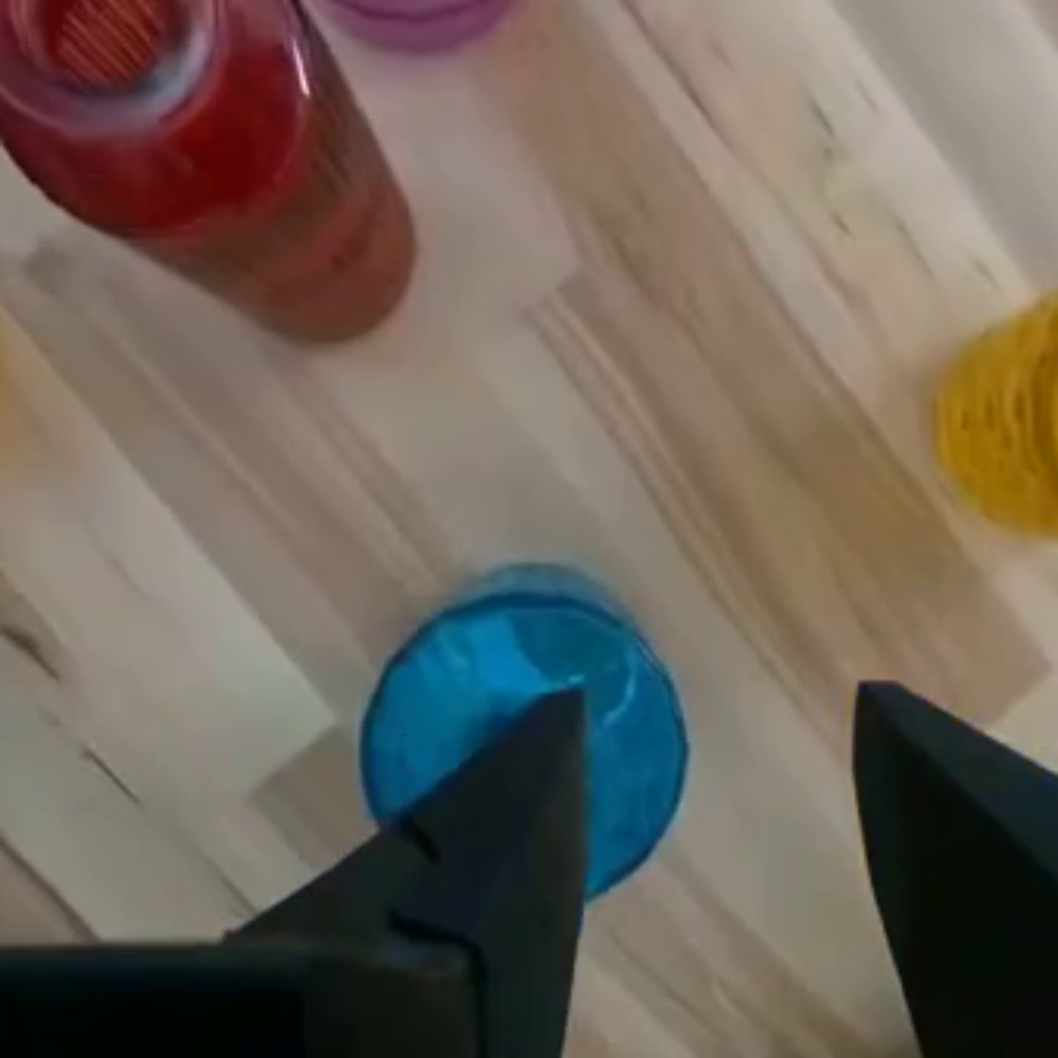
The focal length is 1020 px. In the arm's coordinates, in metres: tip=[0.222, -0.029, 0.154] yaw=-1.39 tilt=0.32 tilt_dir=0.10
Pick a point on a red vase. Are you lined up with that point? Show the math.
Red vase: pixel (166, 98)
Spot straight below the gripper: (653, 594)
Offset right in the image ~ -0.073 m
Offset up in the image ~ 0.078 m
Image right, in the arm's axes = (cos(yaw), sin(yaw)) = (cos(-1.39), sin(-1.39)) = (0.180, -0.984)
Image up, in the arm's axes = (-sin(yaw), cos(yaw)) = (0.984, 0.180)
Move = offset right * image right + offset up * image up = -0.073 * (0.180, -0.984) + 0.078 * (0.984, 0.180) = (0.064, 0.086) m
Target = tip + move = (0.222, -0.029) + (0.064, 0.086) = (0.286, 0.057) m
Length of the move = sqrt(0.064**2 + 0.086**2) = 0.107 m
Lined up (within 0.02 m)? 0.107 >= 0.02, so no
